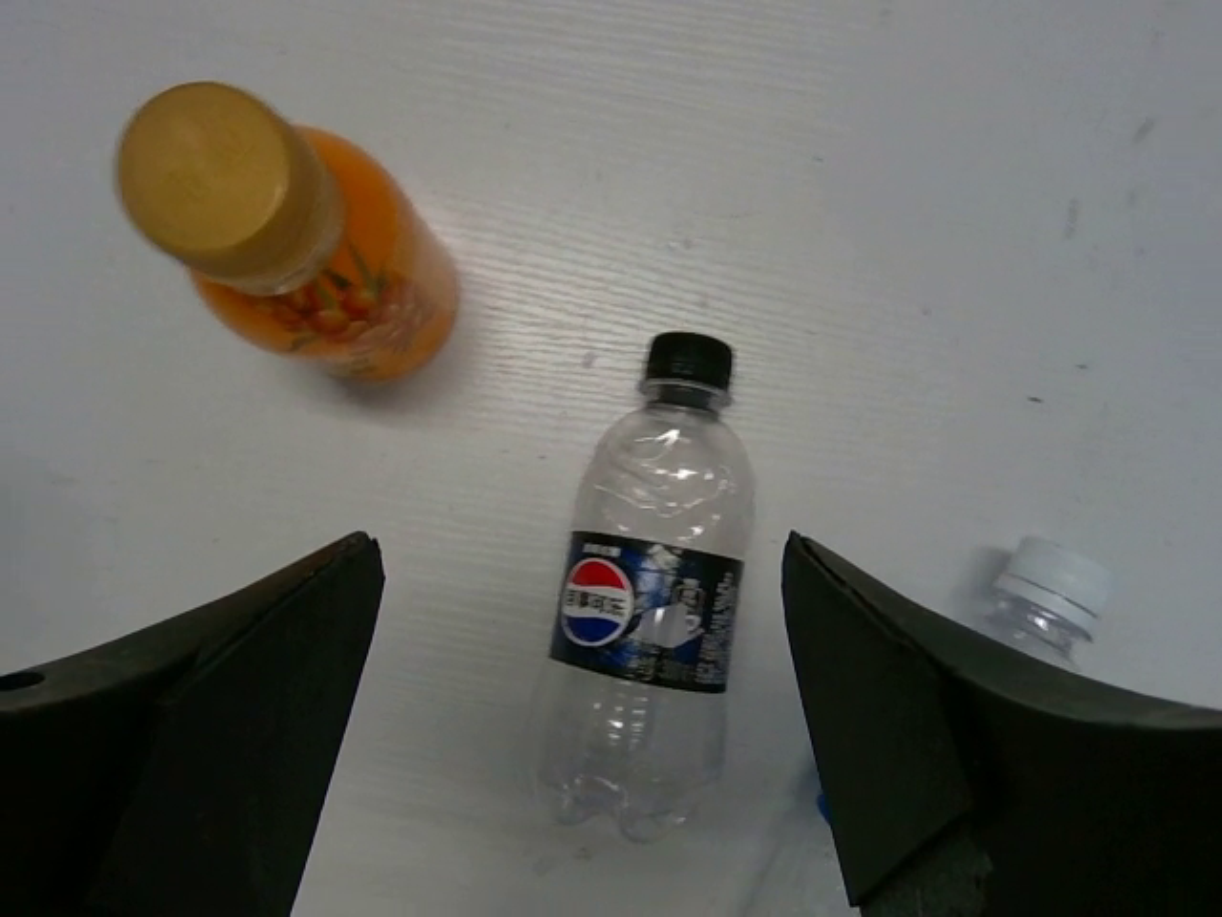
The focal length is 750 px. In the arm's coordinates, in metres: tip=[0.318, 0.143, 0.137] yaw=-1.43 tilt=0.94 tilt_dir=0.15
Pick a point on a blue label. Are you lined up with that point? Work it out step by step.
Blue label: pixel (646, 610)
Spot straight below the gripper: (591, 537)
Error right in the image: about 0.016 m
Error up in the image: about -0.020 m
Image right, in the arm's axes = (cos(yaw), sin(yaw)) = (cos(-1.43), sin(-1.43)) = (0.140, -0.990)
Image up, in the arm's axes = (-sin(yaw), cos(yaw)) = (0.990, 0.140)
Move = error right * image right + error up * image up = 0.016 * (0.140, -0.990) + (-0.020) * (0.990, 0.140) = (-0.018, -0.019) m
Target = tip + move = (0.318, 0.143) + (-0.018, -0.019) = (0.300, 0.124) m
Length of the move = sqrt((-0.018)^2 + (-0.019)^2) = 0.026 m
Lined up (within 0.02 m)? 0.026 >= 0.02, so no
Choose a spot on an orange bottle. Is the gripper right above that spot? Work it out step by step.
Orange bottle: pixel (302, 243)
Spot straight below the gripper: (591, 537)
Error right in the image: about -0.066 m
Error up in the image: about 0.069 m
Image right, in the arm's axes = (cos(yaw), sin(yaw)) = (cos(-1.43), sin(-1.43)) = (0.140, -0.990)
Image up, in the arm's axes = (-sin(yaw), cos(yaw)) = (0.990, 0.140)
Move = error right * image right + error up * image up = -0.066 * (0.140, -0.990) + 0.069 * (0.990, 0.140) = (0.059, 0.075) m
Target = tip + move = (0.318, 0.143) + (0.059, 0.075) = (0.377, 0.218) m
Length of the move = sqrt(0.059^2 + 0.075^2) = 0.095 m
Lined up (within 0.02 m)? 0.095 >= 0.02, so no
